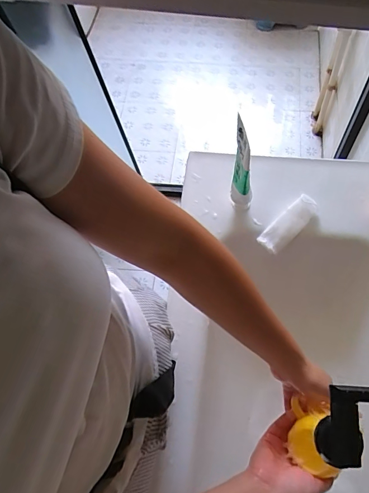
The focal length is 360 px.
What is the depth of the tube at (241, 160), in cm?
53.9
